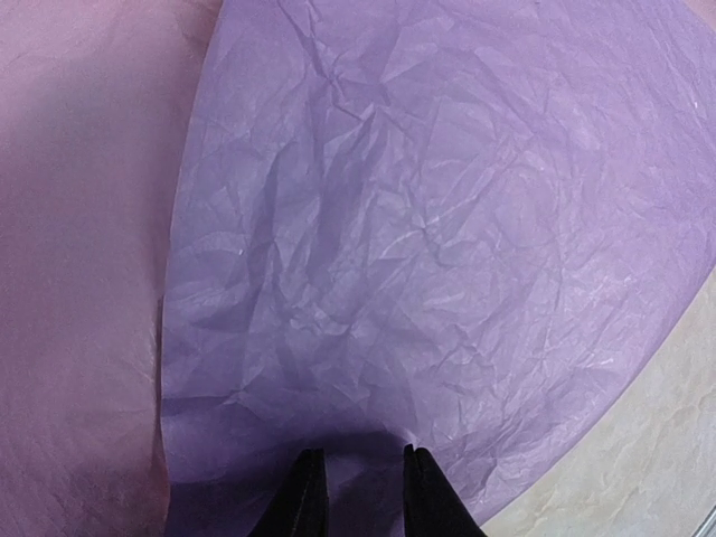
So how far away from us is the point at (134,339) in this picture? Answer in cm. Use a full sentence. The distance between the lens and the point at (134,339) is 8.9 centimeters.
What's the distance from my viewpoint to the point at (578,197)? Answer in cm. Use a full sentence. The scene depth at the point at (578,197) is 11.4 centimeters.
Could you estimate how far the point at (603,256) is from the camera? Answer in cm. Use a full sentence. The estimated depth of the point at (603,256) from the camera is 11.5 centimeters.
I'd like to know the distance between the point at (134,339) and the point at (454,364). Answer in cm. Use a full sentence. The distance of the point at (134,339) from the point at (454,364) is about 8.5 centimeters.
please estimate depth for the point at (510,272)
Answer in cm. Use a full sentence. The distance between the lens and the point at (510,272) is 10.6 centimeters.
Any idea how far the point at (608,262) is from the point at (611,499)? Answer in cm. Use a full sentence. The point at (611,499) lies at a distance from the point at (608,262) of about 9.3 centimeters.
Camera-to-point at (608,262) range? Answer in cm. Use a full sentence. In this image, the depth of the point at (608,262) is roughly 11.5 centimeters.
